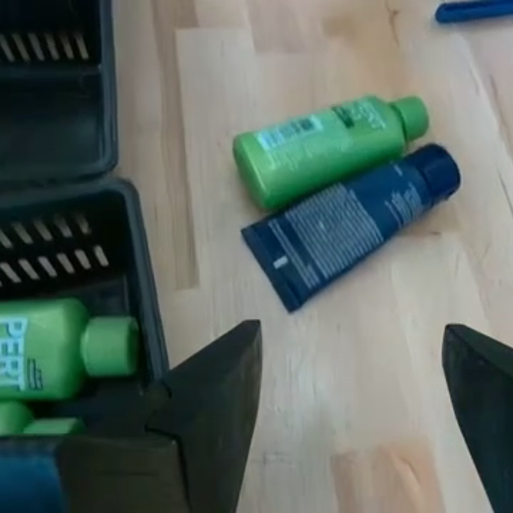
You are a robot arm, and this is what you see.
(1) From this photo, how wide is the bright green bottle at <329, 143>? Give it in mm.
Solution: Around 35mm
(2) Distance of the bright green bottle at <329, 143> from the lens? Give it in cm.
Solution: Around 21.6cm
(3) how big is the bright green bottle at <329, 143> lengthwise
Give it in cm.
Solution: Around 10.3cm
